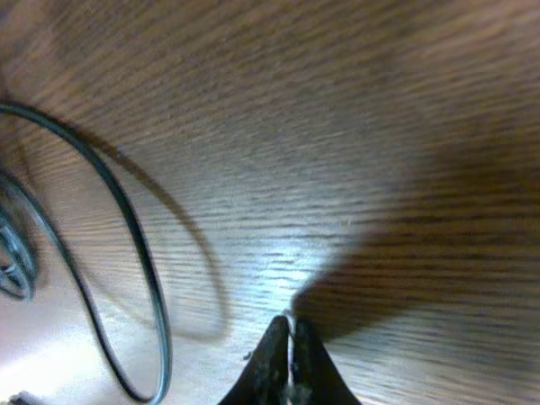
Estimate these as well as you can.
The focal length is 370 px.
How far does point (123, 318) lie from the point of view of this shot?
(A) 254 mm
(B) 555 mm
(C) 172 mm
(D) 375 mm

(C) 172 mm

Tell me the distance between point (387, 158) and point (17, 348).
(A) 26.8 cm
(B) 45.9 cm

(B) 45.9 cm

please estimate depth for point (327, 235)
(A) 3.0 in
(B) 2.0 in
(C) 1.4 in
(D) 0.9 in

(A) 3.0 in

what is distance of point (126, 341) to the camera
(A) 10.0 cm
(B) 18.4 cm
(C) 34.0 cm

(B) 18.4 cm

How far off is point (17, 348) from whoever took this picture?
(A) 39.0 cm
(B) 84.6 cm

(A) 39.0 cm

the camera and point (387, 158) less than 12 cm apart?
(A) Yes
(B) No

(A) Yes

